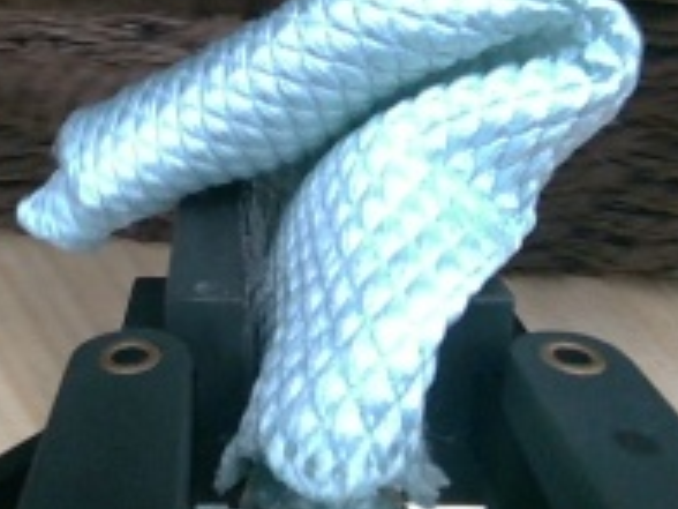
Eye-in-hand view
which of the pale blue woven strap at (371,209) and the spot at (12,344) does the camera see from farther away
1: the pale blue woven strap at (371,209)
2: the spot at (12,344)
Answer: 2
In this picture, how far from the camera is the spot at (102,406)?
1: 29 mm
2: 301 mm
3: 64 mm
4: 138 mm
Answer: 3
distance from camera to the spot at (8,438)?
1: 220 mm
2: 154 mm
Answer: 2
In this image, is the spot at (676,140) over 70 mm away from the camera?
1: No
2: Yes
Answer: 2
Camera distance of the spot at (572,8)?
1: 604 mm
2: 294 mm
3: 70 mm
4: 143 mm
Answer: 3
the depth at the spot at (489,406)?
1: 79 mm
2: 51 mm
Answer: 1
